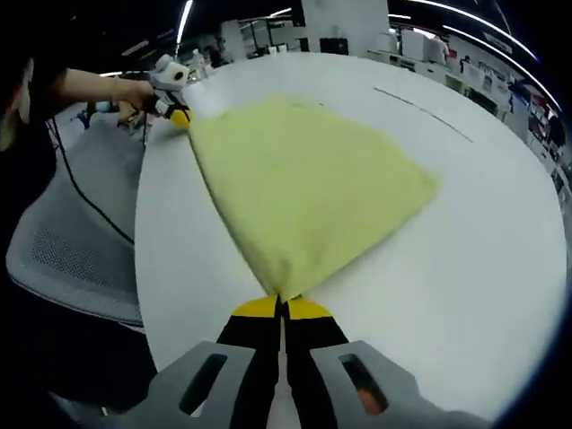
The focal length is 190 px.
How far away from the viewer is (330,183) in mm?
178

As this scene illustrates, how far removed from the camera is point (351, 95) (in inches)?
13.40

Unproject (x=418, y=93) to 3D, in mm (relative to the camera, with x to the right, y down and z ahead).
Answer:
(387, -349, 364)

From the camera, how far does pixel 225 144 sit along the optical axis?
25.6cm

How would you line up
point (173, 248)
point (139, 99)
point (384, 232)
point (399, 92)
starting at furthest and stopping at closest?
point (399, 92)
point (139, 99)
point (173, 248)
point (384, 232)

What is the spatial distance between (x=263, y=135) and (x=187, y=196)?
0.440 feet

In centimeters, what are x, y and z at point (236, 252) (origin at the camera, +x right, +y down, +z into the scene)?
(-4.1, 3.2, 15.3)

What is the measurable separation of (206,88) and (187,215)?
753 millimetres

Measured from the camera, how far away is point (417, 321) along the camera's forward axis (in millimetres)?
96

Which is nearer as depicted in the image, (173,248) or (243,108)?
(173,248)

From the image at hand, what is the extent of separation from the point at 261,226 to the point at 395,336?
0.453 feet

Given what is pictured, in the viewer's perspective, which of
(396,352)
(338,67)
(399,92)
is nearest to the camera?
(396,352)

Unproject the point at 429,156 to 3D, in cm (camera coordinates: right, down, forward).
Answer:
(19.6, -7.8, 19.5)

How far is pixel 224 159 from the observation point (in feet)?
0.77

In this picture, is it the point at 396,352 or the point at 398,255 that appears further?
the point at 398,255

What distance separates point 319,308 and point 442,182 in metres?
0.20

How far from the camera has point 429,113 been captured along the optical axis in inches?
11.01

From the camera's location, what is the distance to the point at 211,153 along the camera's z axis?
0.817 feet

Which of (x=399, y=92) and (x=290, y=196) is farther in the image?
(x=399, y=92)

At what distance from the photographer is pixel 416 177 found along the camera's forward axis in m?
0.17

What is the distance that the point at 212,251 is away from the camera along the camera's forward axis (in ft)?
0.51

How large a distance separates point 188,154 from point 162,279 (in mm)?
208

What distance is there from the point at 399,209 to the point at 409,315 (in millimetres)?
93
